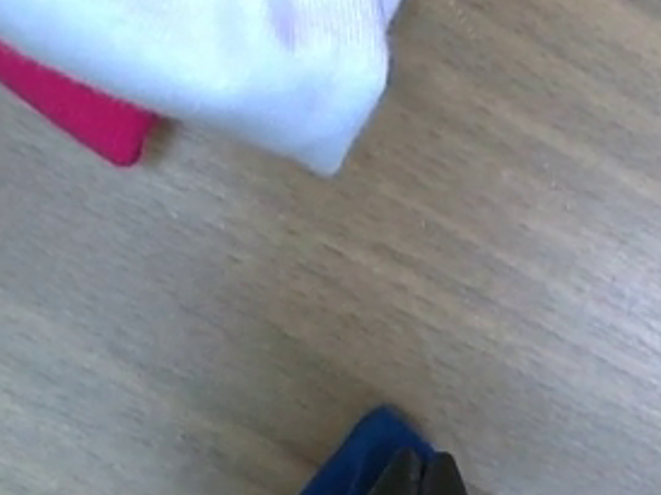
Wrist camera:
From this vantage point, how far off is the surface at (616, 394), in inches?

5.9 inches

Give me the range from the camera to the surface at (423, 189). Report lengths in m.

0.146 meters

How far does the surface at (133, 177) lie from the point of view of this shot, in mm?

146 millimeters

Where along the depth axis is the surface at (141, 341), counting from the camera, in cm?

14.9 centimeters

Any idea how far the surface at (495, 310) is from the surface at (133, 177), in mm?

58 millimeters

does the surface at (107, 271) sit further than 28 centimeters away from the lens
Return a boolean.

false

